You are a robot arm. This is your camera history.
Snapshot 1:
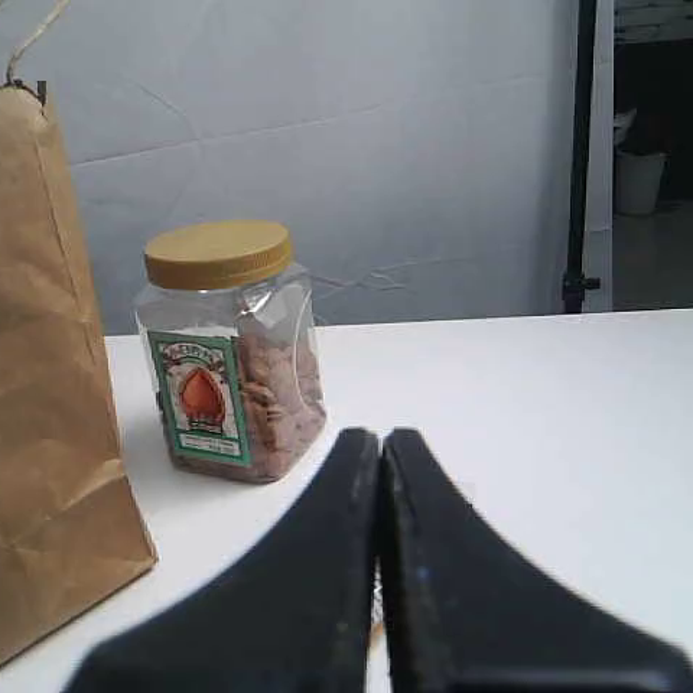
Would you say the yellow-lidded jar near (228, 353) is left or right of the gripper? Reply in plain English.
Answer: left
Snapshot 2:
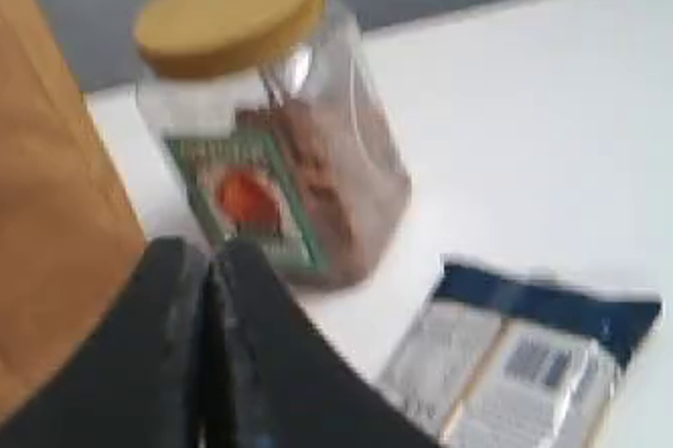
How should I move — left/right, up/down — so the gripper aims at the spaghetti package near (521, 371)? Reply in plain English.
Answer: I'd say 13.4 centimetres right and 17.5 centimetres down.
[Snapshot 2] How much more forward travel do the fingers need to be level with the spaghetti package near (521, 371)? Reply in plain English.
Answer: About 23.5 centimetres, forward only.
